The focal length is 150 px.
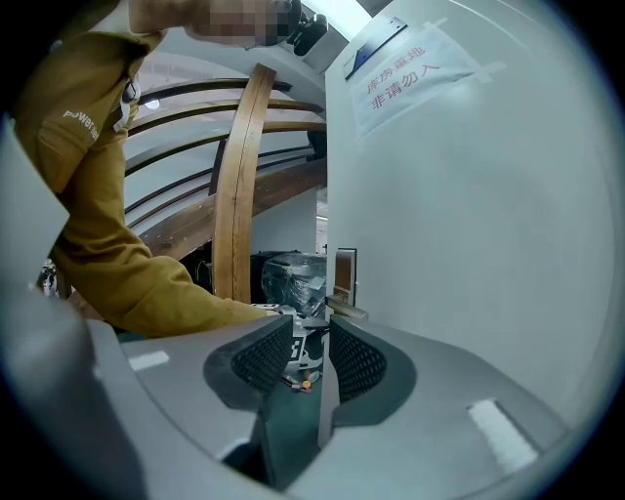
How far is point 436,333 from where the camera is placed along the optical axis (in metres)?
0.16

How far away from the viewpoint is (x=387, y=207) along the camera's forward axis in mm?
270

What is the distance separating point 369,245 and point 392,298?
11.8 cm

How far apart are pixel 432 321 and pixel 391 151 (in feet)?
1.07

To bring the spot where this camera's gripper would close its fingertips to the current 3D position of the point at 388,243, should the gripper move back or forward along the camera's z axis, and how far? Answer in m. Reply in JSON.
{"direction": "forward", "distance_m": 0.156}

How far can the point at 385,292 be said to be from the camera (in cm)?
25.7

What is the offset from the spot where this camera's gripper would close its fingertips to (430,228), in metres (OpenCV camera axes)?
(0.188, -0.085, 0.086)

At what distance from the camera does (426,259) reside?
0.20 meters

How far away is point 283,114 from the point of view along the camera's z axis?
774mm

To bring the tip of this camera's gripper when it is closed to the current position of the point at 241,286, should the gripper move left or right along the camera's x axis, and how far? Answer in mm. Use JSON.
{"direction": "left", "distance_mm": 286}

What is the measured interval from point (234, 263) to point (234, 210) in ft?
0.69

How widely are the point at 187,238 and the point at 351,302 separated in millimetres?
695

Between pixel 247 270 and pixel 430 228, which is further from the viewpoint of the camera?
pixel 247 270

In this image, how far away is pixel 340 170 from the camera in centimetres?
42.7

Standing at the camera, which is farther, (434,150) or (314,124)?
(314,124)

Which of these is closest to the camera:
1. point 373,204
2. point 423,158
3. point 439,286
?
point 439,286

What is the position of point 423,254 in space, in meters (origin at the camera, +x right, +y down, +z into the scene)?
(0.172, 0.009, 0.200)

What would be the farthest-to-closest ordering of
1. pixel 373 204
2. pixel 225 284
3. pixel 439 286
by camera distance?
1. pixel 225 284
2. pixel 373 204
3. pixel 439 286

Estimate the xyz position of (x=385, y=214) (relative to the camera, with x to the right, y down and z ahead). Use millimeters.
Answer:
(143, -68, 273)

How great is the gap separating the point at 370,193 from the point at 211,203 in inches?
26.97

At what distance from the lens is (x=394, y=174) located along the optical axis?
10.04 inches

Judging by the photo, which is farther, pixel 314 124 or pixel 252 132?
pixel 314 124

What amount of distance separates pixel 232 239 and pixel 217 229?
2.88 inches

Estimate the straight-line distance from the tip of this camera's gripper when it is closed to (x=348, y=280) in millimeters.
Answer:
255

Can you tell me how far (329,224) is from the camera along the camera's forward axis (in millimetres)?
454

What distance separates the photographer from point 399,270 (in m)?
0.24

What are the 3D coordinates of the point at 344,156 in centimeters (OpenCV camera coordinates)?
(9.6, -28.7, 41.3)
